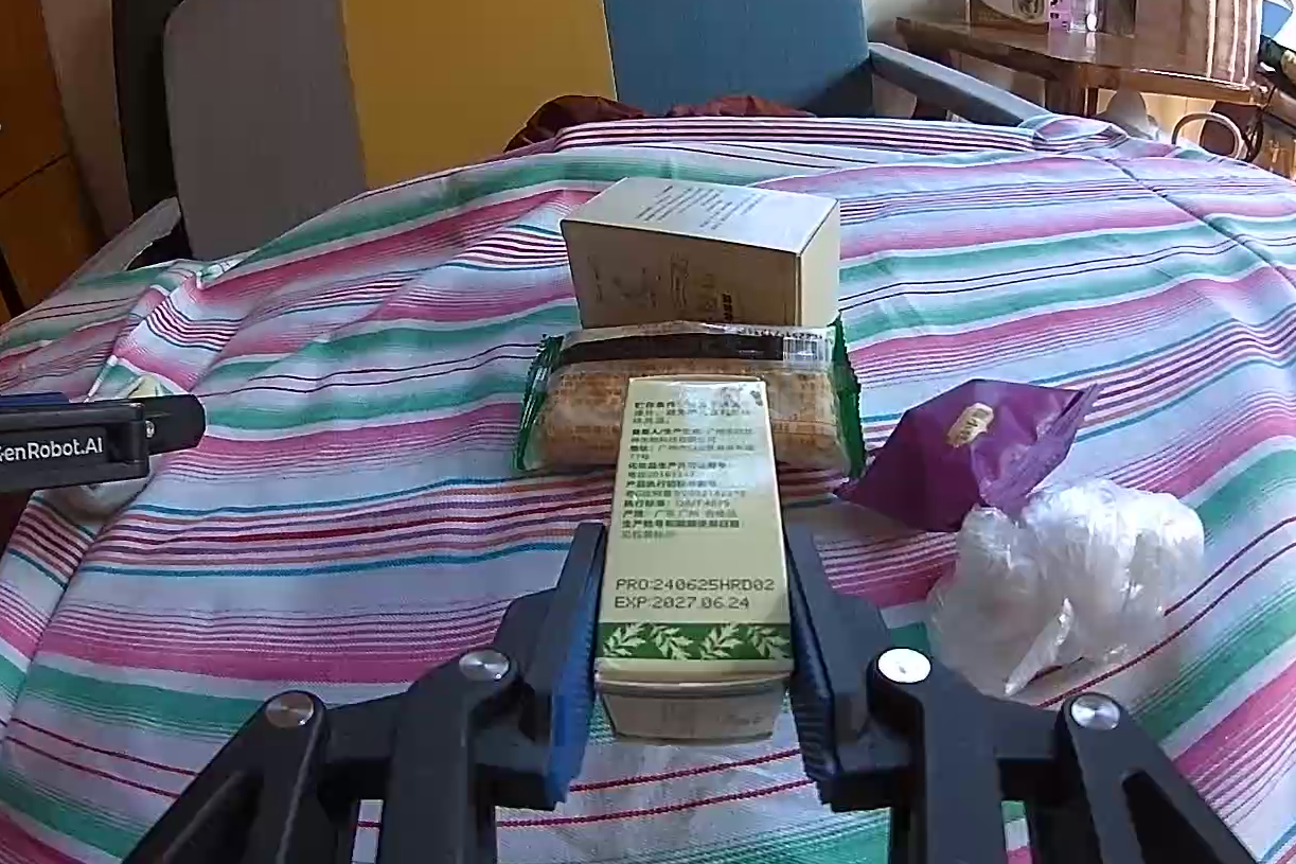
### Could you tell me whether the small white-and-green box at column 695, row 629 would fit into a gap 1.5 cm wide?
Nope.

